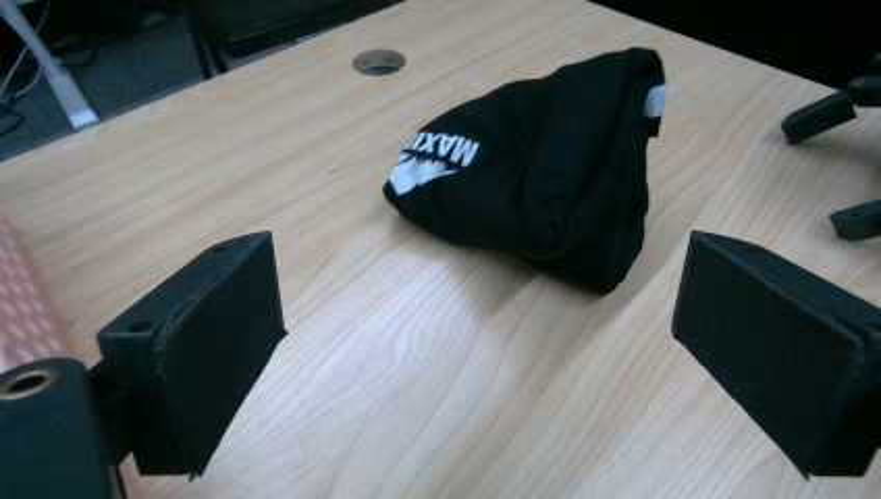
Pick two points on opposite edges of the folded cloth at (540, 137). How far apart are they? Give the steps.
True size ≈ 11.0 cm
Edges: (501, 251), (566, 64)
Apparent size = √((566 - 501)² + (251 - 64)²) = 198 px
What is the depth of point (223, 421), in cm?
7.5
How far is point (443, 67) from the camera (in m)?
0.41
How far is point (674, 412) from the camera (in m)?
0.21
